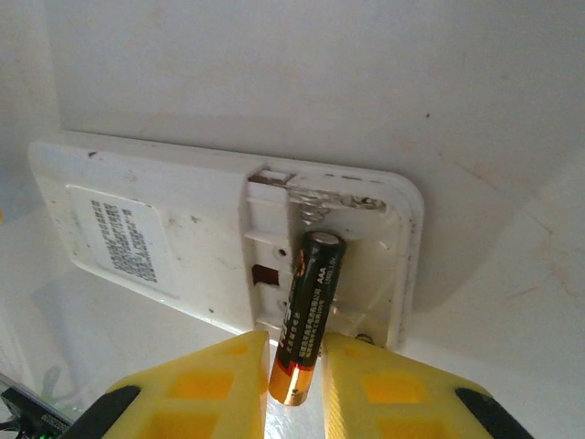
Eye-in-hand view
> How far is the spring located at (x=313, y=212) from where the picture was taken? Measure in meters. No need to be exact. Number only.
0.08
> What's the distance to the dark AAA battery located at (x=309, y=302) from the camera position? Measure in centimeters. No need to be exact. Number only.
8
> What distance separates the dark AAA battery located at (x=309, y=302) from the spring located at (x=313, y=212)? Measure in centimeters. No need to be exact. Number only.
2
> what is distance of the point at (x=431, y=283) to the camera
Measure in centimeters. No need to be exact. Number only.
8
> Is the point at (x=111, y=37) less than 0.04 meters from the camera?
No.
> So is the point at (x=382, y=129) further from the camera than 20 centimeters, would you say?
No.
